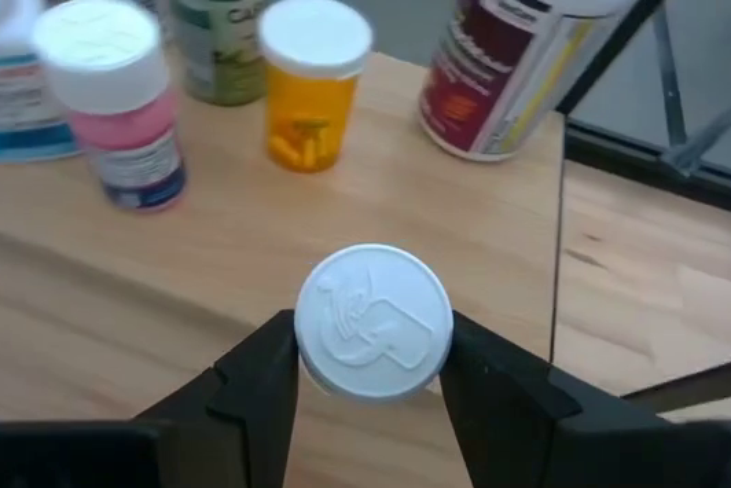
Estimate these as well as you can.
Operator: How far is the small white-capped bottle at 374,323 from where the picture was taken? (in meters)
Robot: 0.091 meters
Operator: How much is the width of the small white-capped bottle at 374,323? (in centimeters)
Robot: 3.3 centimeters
